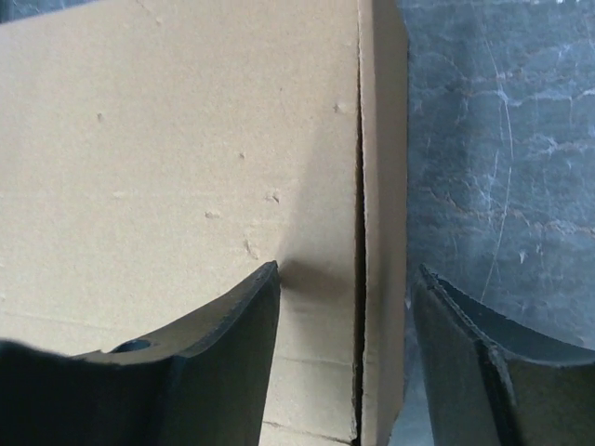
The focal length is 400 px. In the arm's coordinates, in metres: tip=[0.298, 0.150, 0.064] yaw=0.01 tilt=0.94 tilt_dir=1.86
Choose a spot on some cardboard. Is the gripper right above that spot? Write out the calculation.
Cardboard: at (182, 125)
Where the gripper would land: (345, 269)
Offset right in the picture ≈ -0.069 m
Offset up in the picture ≈ 0.058 m
Picture right, in the arm's axes = (cos(yaw), sin(yaw)) = (cos(0.01), sin(0.01)) = (1.000, 0.010)
Picture up, in the arm's axes = (-sin(yaw), cos(yaw)) = (-0.010, 1.000)
Move = offset right × picture right + offset up × picture up = -0.069 × (1.000, 0.010) + 0.058 × (-0.010, 1.000) = (-0.070, 0.057) m
New position = tip + move = (0.298, 0.150) + (-0.070, 0.057) = (0.228, 0.207) m
Distance to move = √((-0.070)² + 0.057²) = 0.090 m
Lined up (within 0.02 m)? 0.090 ≥ 0.02, so no
